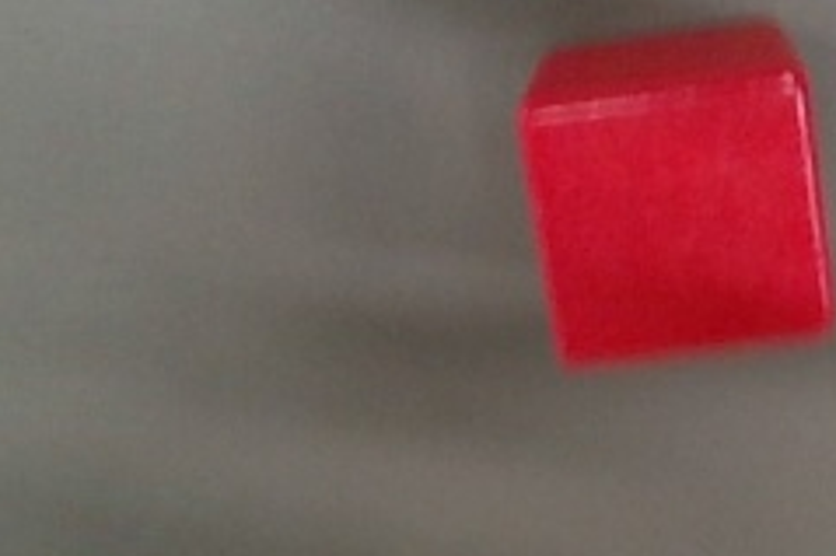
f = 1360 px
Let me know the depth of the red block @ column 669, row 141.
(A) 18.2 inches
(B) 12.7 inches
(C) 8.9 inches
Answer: C
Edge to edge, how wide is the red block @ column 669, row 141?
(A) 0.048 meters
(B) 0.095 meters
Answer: A
